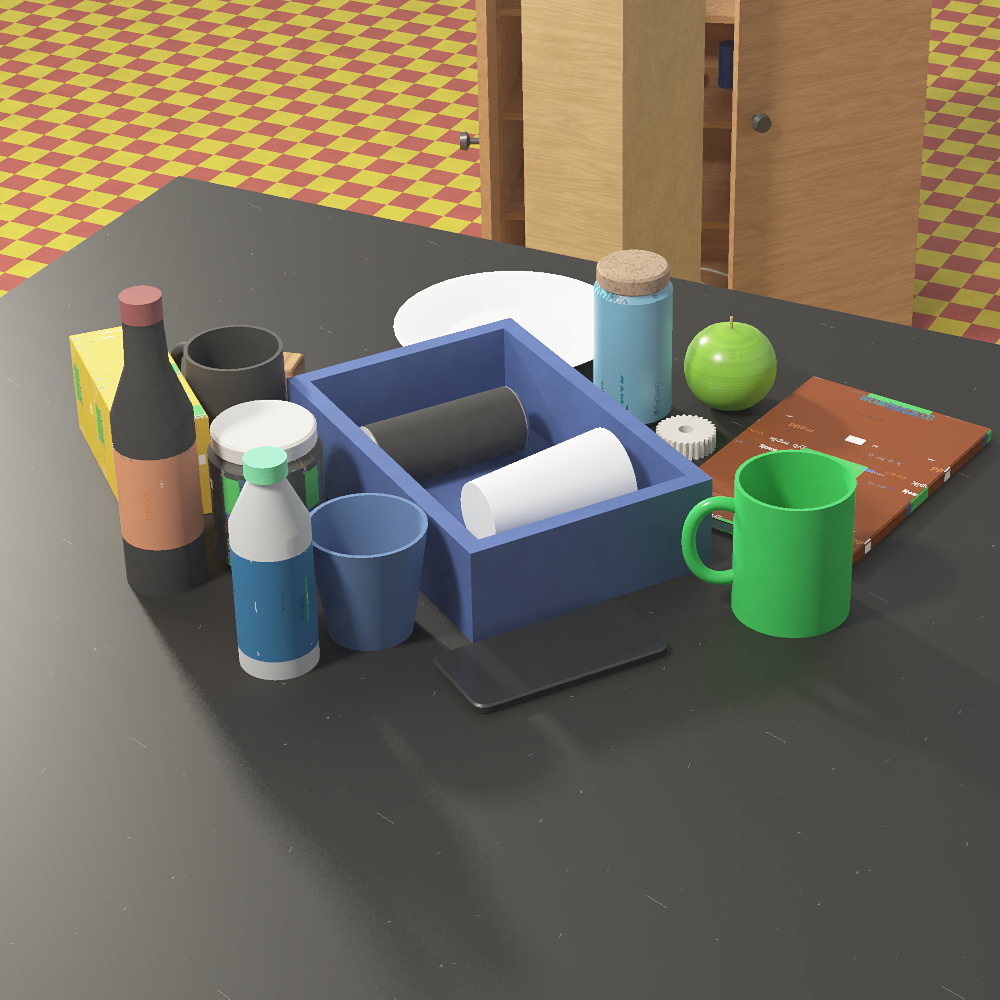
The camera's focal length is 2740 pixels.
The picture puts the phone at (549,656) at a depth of 191 cm.
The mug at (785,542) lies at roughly 190 cm from the camera.
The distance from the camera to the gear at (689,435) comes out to 216 cm.
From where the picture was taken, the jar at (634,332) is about 215 cm away.
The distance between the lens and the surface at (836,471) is 194 cm.
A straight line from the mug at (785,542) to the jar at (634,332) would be 31 cm long.
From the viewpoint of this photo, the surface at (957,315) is 427 cm away.
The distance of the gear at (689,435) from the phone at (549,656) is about 32 cm.
